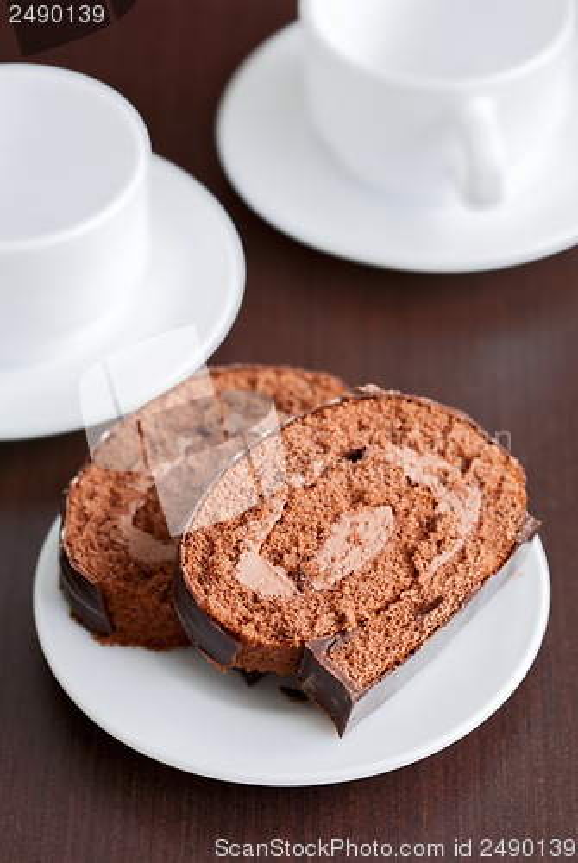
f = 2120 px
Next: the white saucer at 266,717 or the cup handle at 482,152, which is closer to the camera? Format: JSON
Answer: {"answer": "white saucer"}
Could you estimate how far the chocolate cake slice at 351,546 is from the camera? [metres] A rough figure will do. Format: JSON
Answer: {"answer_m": 0.58}
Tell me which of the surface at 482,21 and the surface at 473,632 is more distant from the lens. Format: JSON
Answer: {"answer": "surface at 482,21"}
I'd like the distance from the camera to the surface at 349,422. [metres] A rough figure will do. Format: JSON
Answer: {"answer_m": 0.60}
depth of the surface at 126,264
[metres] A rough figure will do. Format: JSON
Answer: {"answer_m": 0.66}
